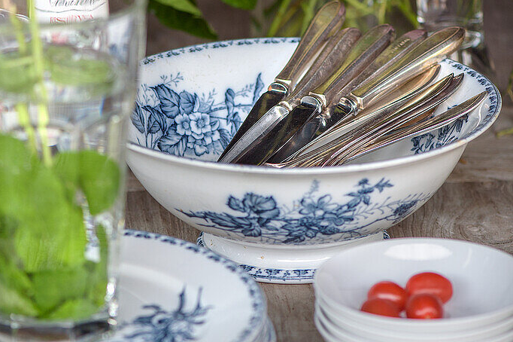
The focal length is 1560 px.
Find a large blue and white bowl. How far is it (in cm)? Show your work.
Pixel: (263, 194)
Opposite edges: (131, 135), (435, 191)
Size in the image = √((435 - 131)² + (191 - 135)²) = 309 px
Real size ≈ 21.3 cm
Distance = focal length · real size / size in the image = 1560 · 21.3 / 309 = 107.5 cm
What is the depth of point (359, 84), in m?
1.167
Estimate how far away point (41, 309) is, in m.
0.922
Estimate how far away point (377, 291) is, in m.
0.982
